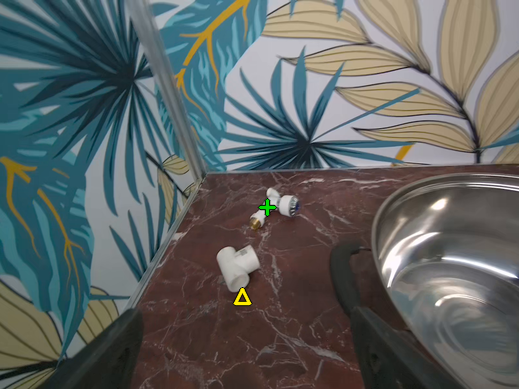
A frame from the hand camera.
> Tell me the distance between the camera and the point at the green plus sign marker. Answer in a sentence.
The z-distance from the camera to the point at the green plus sign marker is 439 millimetres.
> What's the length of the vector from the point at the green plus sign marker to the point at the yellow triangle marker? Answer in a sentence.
The vector from the point at the green plus sign marker to the point at the yellow triangle marker has a length of 165 millimetres.
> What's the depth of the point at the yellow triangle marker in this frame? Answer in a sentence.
The point at the yellow triangle marker is at a depth of 335 millimetres.
